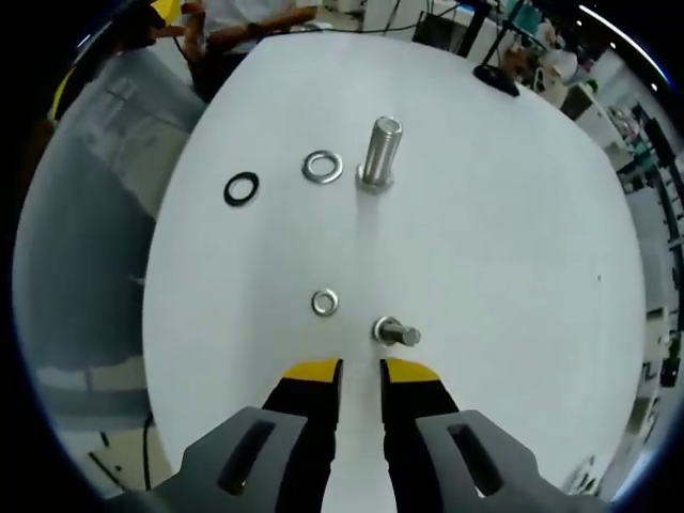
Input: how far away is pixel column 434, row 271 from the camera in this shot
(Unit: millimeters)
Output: 166 mm.
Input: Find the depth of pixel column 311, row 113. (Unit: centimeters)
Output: 19.7 cm.
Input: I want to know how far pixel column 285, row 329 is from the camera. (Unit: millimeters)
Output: 149 mm.
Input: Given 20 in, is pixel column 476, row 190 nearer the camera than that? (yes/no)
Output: Yes.
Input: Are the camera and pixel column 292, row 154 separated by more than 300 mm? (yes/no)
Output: No.
